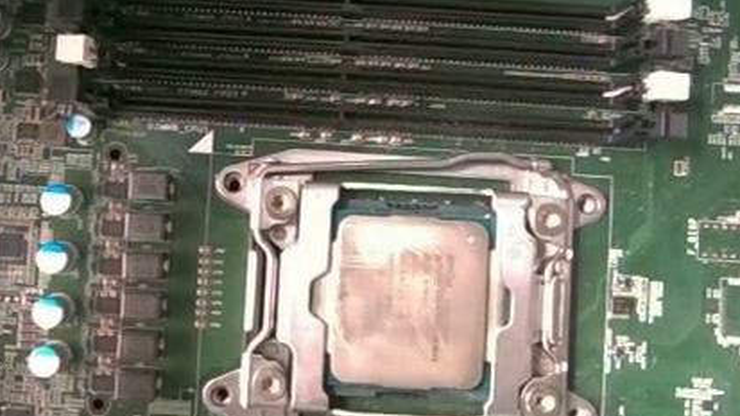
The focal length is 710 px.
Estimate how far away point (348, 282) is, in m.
0.18
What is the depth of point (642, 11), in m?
0.18
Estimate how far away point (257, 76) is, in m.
0.19
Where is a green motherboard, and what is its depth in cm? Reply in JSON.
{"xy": [715, 271], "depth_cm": 18.8}
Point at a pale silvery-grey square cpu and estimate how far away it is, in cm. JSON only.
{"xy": [400, 302], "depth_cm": 18.0}
